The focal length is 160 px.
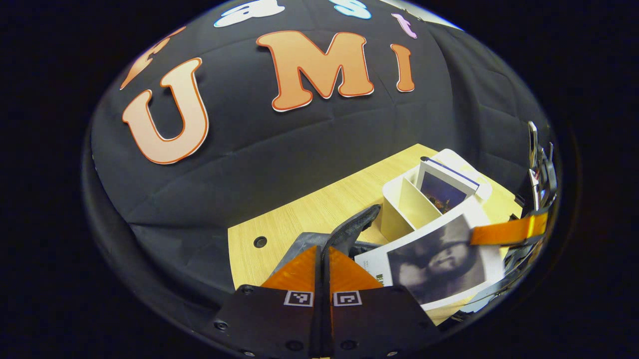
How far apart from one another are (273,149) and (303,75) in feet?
0.911

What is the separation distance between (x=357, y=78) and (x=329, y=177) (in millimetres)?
462

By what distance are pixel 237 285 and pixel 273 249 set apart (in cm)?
20.9

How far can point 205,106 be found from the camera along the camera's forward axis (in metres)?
0.294

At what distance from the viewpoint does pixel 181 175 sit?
368 mm

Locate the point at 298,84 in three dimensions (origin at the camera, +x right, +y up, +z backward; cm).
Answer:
(-5.7, 32.5, -37.1)

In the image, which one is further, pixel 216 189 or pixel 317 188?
pixel 317 188

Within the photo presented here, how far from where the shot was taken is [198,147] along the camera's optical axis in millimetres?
351

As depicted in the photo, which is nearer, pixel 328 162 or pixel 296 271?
pixel 296 271

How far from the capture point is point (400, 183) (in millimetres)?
390

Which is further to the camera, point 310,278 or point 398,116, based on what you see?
point 398,116

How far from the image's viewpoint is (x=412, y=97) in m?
0.577

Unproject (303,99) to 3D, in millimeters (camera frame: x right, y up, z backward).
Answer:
(-45, 284, -411)

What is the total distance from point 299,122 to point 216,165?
29.9 centimetres

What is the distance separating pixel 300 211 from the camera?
0.626m

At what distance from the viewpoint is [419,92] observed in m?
0.569

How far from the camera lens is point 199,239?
1.730 feet

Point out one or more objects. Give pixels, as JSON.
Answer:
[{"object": "bag", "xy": [349, 231]}]
